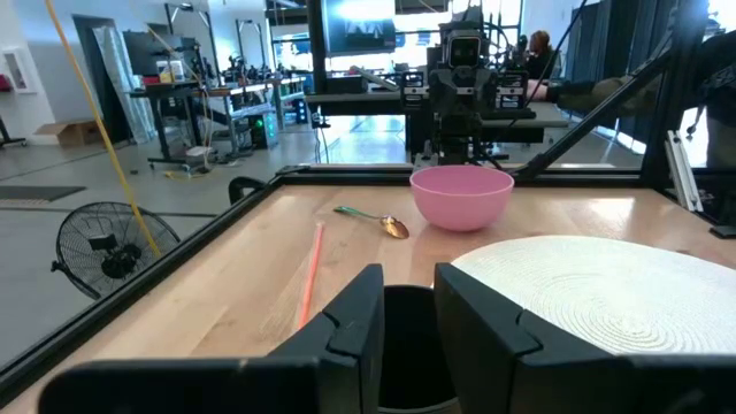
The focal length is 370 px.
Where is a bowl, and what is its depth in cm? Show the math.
Location: (468, 206)
Endpoints: (414, 198), (508, 198)
Span in pixels = 508 - 414 = 94 px
Actual span ≈ 13.0 cm
Distance from the camera = focal length * actual span / span in pixels = 370 * 13.0 / 94 = 51.2 cm
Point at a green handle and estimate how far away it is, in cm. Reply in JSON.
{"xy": [346, 211], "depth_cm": 64.3}
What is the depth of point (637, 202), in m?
0.625
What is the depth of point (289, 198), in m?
0.732
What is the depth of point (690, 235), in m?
0.505
